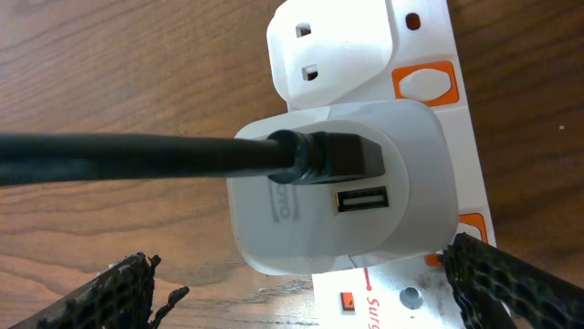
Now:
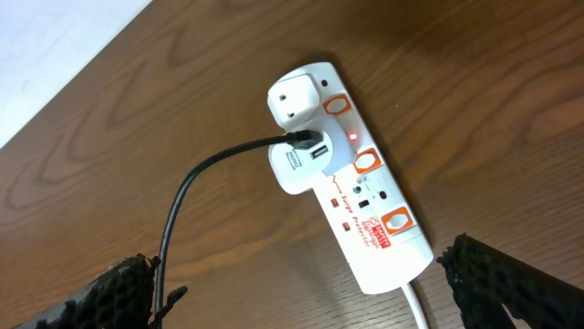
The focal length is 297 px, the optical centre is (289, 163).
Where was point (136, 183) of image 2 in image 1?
[35, 115]
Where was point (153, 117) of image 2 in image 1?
[81, 14]
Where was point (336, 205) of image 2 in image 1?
[348, 308]
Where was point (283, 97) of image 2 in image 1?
[304, 30]
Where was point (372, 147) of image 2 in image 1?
[480, 209]
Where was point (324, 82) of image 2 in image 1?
[413, 20]
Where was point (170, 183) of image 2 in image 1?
[79, 132]
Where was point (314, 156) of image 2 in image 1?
[341, 207]
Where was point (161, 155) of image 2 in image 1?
[78, 83]
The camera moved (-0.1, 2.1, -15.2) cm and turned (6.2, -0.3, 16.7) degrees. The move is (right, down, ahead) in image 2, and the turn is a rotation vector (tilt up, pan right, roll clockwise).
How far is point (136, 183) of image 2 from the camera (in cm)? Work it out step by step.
Match in image 1: (35, 115)
Lens distortion: small
Without the rotation = (35, 115) rotated by (-6.2, 0.3, -16.7) degrees = (39, 221)
Shift in x = 39 − 136 = -97 px
Pixels from centre = 39 − 289 = -250 px
Depth = (focal length × move right − pixels from centre × move ahead) ÷ shift = (297 × (-0.1) − (-250) × (-15.2)) ÷ (-97) = (-29.7 − 3800) ÷ (-97) = -3829.7 ÷ (-97) = 39.5 cm
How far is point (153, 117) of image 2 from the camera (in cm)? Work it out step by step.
Match in image 1: (81, 14)
Lens distortion: small
Without the rotation = (81, 14) rotated by (-6.2, 0.3, -16.7) degrees = (62, 114)
Shift in x = 62 − 153 = -91 px
Pixels from centre = 62 − 289 = -227 px
Depth = (focal length × move right − pixels from centre × move ahead) ÷ shift = (297 × (-0.1) − (-227) × (-15.2)) ÷ (-91) = (-29.7 − 3450.4) ÷ (-91) = -3480.1 ÷ (-91) = 38.2 cm
